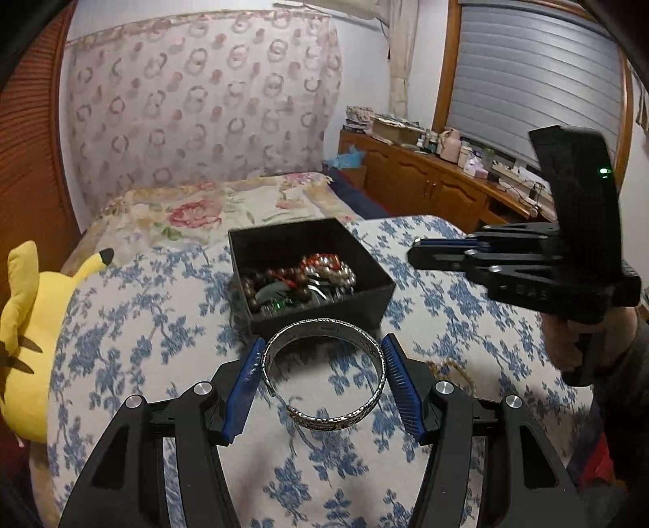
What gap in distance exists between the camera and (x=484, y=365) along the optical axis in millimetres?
217

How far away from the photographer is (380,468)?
0.140m

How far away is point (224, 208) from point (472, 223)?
1.308 meters

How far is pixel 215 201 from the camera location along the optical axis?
1.075m

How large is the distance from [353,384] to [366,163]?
6.569 feet

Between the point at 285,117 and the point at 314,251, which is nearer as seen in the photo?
the point at 314,251

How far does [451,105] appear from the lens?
1.467m

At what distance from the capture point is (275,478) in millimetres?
129

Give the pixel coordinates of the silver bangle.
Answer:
(325, 374)

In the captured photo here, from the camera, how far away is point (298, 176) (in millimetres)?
1394

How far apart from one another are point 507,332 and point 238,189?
50.84 inches

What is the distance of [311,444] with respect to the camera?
0.154 m

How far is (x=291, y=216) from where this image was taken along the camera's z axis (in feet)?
3.355

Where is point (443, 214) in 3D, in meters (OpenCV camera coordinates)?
(0.735, -0.382, 1.380)

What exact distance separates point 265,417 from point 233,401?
0.115 meters

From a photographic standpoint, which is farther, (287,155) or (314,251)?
(287,155)

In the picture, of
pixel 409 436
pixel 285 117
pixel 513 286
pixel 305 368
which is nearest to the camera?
pixel 513 286

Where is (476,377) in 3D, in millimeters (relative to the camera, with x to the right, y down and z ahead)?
(155, 103, 206)
